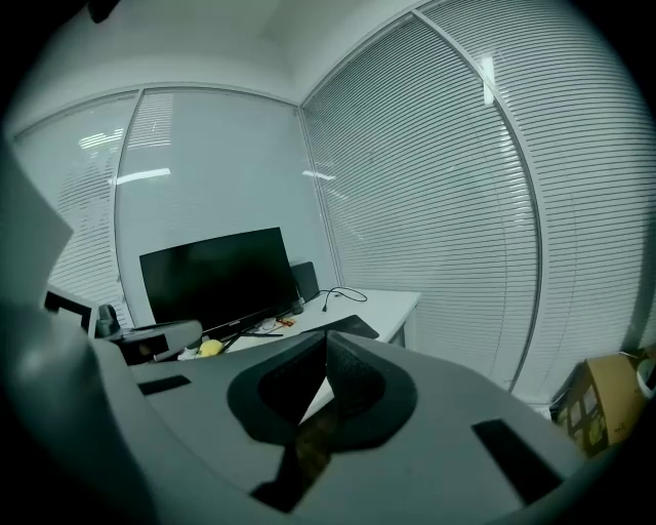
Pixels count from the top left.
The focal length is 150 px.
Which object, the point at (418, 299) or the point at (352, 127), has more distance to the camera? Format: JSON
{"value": "point at (352, 127)"}
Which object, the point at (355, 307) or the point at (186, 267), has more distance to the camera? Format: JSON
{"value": "point at (355, 307)"}
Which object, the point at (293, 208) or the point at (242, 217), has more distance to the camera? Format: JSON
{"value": "point at (293, 208)"}
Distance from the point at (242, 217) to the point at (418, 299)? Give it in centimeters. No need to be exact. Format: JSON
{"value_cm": 97}
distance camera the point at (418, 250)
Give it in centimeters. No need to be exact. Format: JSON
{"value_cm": 68}
